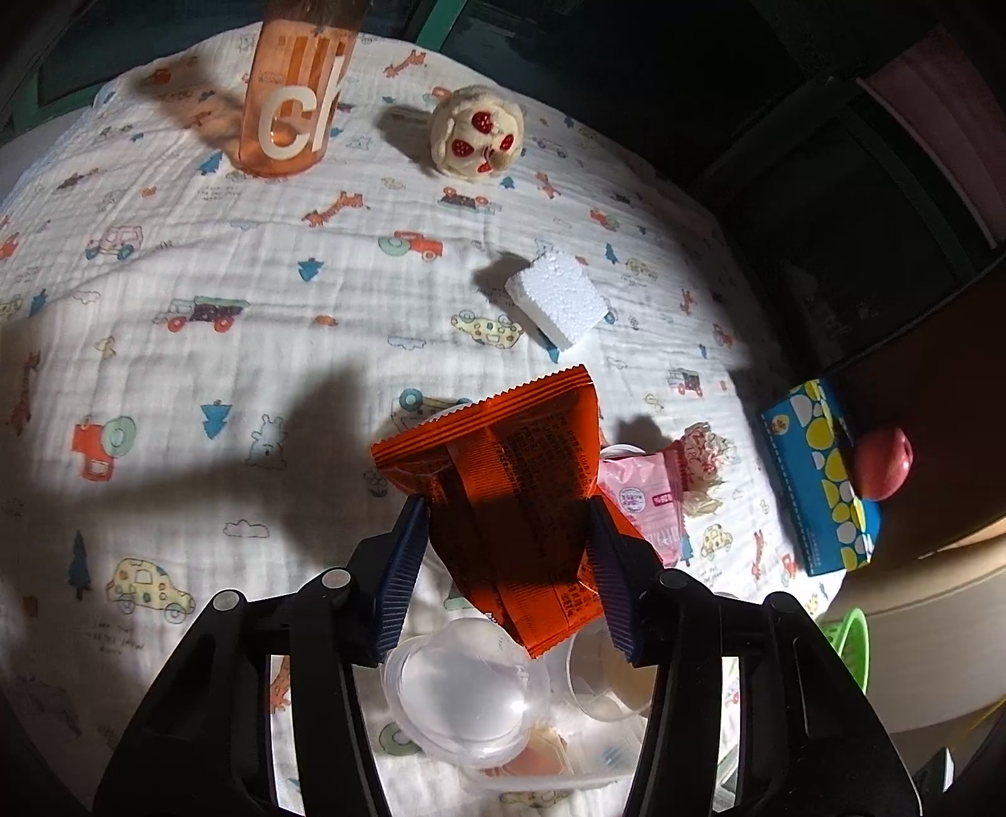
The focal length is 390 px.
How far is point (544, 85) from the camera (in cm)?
40.0
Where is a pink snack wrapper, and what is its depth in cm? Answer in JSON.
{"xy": [644, 486], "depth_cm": 21.5}
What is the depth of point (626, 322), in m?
0.322
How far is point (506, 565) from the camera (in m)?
0.106
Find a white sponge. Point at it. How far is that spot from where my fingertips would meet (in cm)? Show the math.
Where the fingertips would meet: pixel (505, 507), depth ≈ 13.1 cm
White sponge: pixel (553, 290), depth ≈ 24.9 cm
Forward = object depth − fingertip depth = 24.9 − 13.1 = 11.8 cm
Right of the fingertips ≈ 3.2 cm
Down from the fingertips ≈ -11.2 cm
Distance = √(forward² + right² + down²) = √(11.8² + 3.2² + (-11.2)²) = 16.6 cm
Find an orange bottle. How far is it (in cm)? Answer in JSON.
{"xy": [270, 137], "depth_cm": 17.5}
